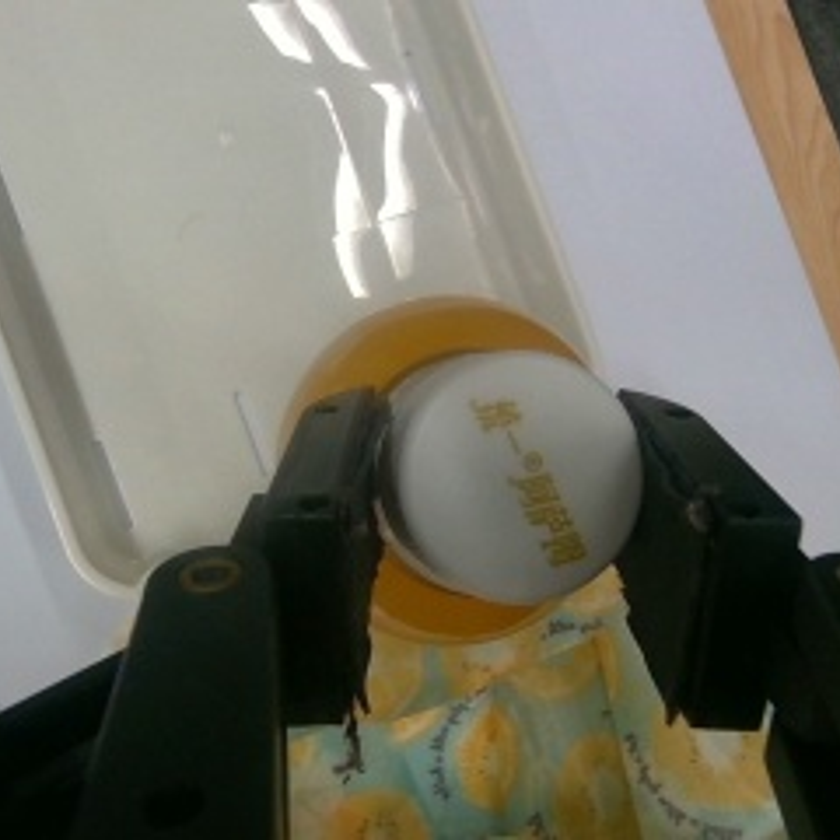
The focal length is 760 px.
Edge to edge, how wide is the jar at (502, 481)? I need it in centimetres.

3cm.

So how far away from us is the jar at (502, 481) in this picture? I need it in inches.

3in.

